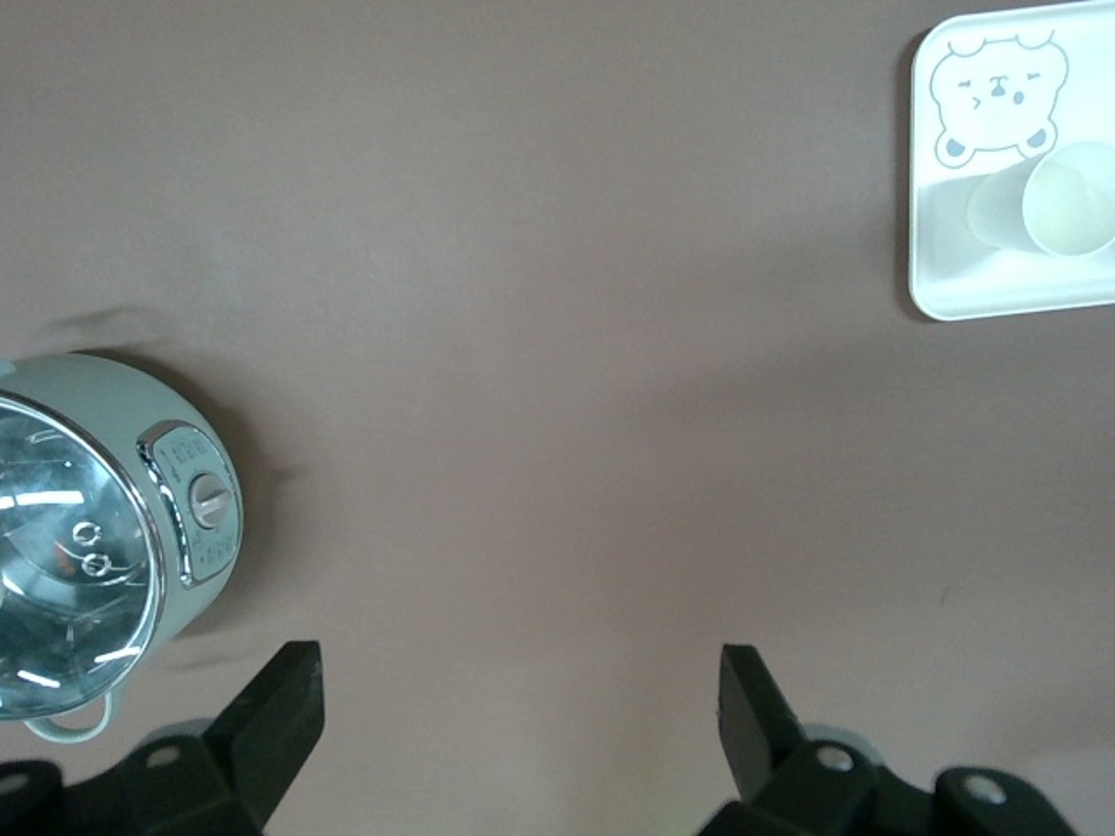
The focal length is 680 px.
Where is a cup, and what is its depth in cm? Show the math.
Pixel: (1047, 204)
Endpoints: (1040, 157), (1040, 253)
Apparent span = 253 - 157 = 96 px
Physical span ≈ 6.6 cm
Distance from the camera = focal length × physical span / apparent span = 680 × 6.6 / 96 = 46.8 cm
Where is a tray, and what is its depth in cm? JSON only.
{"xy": [1013, 86], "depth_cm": 50.8}
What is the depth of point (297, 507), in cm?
58.4
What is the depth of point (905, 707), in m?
0.629
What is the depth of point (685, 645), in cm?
61.4
